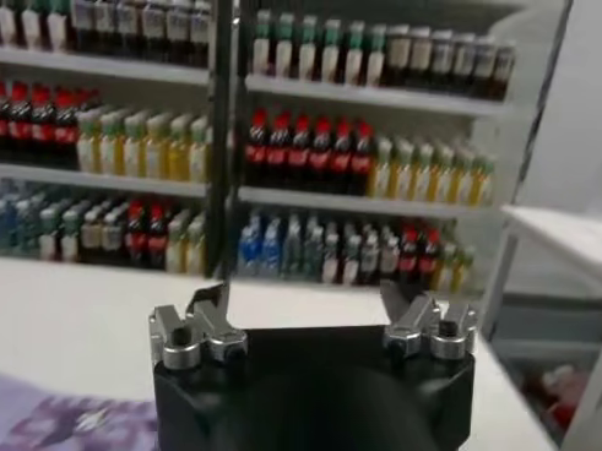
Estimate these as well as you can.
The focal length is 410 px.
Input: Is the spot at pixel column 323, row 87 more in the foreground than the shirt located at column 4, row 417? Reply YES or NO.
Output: NO
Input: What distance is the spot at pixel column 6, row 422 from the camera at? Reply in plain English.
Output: Roughly 0.34 m.
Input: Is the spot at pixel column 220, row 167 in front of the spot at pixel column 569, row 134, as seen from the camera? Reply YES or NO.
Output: YES
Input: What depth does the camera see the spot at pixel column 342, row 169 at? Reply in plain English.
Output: It's roughly 1.37 m from the lens.
